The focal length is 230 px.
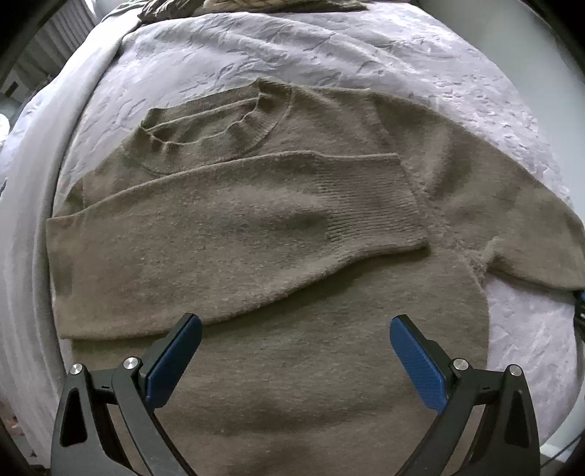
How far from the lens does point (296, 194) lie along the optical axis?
0.525ft

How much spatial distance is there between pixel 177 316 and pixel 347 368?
0.121 metres

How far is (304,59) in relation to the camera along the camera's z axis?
0.177 m

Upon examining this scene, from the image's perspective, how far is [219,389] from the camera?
0.130 meters

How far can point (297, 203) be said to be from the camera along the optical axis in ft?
0.519

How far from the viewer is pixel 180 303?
0.471 ft

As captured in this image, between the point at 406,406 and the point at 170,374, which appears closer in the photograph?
the point at 170,374

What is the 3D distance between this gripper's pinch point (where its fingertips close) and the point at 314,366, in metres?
0.045

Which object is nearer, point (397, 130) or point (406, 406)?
point (406, 406)

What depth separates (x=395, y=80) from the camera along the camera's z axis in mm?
170

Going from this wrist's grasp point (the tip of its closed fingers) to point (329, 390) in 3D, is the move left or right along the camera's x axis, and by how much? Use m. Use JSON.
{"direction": "right", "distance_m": 0.024}

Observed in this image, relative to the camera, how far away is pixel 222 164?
0.542ft

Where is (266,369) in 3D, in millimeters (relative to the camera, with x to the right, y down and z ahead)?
(-18, 80, 134)

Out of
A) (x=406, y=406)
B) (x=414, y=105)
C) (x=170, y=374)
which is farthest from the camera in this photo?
(x=414, y=105)

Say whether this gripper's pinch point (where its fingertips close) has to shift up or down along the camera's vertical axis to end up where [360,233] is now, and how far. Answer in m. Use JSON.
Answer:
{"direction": "up", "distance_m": 0.046}

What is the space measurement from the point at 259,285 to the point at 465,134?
9.59 inches

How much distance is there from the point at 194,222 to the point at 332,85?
17.7 cm

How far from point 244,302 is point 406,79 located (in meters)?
0.268

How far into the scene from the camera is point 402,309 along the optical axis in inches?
5.49

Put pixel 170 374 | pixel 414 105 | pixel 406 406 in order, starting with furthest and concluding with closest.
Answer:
pixel 414 105, pixel 406 406, pixel 170 374

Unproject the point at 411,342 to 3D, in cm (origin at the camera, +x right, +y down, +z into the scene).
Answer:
(5.0, 4.0, 8.0)

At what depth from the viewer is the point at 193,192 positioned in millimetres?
162

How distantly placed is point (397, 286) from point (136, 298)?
19.6 centimetres

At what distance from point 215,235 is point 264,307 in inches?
2.41

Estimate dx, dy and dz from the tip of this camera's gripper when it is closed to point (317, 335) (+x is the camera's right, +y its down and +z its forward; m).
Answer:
(0.016, 0.022, 0.009)

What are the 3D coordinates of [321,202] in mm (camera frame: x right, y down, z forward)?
(20, -33, 158)

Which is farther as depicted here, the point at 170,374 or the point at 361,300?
the point at 361,300
